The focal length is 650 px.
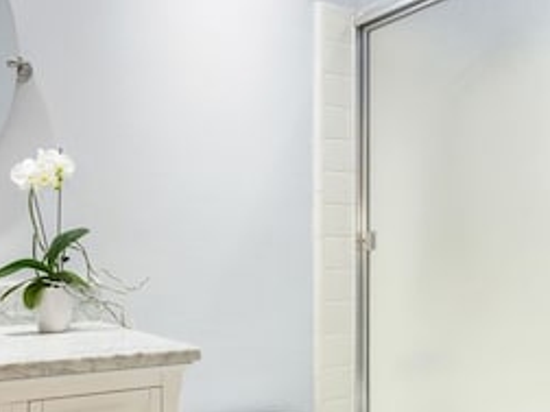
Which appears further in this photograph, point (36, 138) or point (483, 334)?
point (483, 334)

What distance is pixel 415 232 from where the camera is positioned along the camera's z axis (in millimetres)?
2140

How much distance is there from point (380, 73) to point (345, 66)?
0.12 metres

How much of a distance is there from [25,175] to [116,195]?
0.33 metres

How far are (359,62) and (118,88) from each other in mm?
904

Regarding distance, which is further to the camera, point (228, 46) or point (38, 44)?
point (228, 46)

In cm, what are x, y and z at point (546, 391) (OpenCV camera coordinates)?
(72, 51, 179)

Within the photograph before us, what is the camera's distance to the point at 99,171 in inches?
66.8

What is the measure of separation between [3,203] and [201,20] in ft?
2.62

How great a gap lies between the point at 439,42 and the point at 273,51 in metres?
0.52

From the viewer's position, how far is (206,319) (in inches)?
73.4

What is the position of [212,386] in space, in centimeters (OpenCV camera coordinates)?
(-19, 54, 186)

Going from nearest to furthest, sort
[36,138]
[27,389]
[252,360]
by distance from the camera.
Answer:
1. [27,389]
2. [36,138]
3. [252,360]

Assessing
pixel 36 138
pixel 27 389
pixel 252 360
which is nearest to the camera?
pixel 27 389

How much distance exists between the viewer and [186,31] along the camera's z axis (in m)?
1.91

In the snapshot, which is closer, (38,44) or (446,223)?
(38,44)

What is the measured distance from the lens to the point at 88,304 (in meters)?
1.64

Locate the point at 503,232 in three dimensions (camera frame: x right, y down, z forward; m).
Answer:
(0.64, 0.09, 1.93)

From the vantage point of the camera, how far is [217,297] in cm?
189

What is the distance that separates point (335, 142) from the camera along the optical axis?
7.32 feet

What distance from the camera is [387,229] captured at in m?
2.21

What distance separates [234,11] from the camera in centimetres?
202

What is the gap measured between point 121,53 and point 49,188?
1.45 ft
